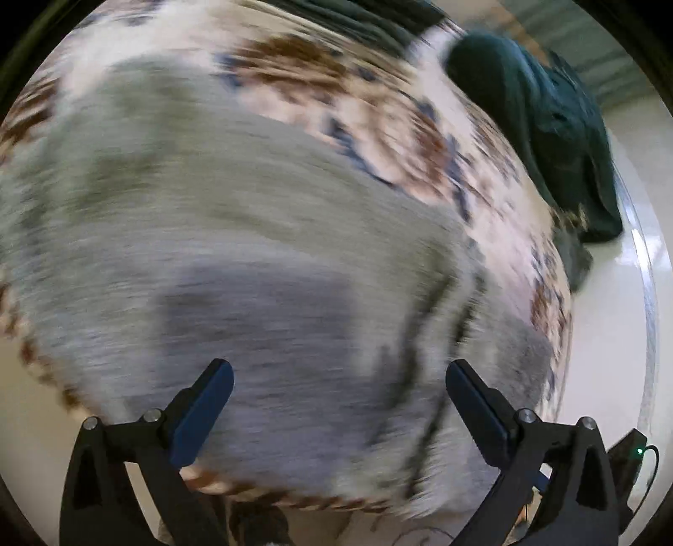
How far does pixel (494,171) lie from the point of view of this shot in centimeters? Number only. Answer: 37.8
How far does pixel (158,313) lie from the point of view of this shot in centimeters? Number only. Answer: 12.0
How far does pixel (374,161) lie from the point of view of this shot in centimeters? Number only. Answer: 24.0
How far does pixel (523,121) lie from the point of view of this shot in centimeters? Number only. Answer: 39.6
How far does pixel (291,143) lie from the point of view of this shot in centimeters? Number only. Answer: 16.5
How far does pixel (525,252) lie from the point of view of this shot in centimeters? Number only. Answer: 38.9
